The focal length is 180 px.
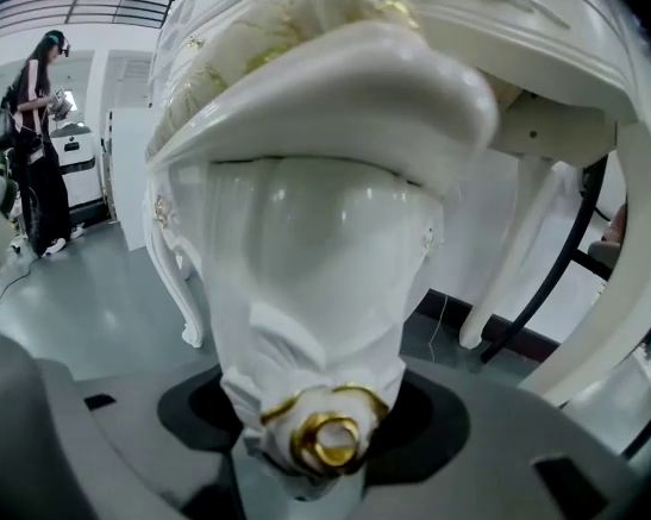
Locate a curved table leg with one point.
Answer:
(603,311)

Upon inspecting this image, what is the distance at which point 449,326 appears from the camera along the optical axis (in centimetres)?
52.6

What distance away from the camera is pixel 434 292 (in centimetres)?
53.4

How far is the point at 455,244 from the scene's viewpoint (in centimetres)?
46.8

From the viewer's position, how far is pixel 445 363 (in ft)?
1.372

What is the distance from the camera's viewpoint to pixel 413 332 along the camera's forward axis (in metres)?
0.507

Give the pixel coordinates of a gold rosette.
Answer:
(336, 439)

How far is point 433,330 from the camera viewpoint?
1.691ft

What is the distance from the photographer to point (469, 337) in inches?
17.55

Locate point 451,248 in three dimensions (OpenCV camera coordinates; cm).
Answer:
(37.0, -3.5, 47.6)

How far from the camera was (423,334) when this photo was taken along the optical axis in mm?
499

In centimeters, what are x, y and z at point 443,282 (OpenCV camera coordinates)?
(37.2, 7.0, 51.8)
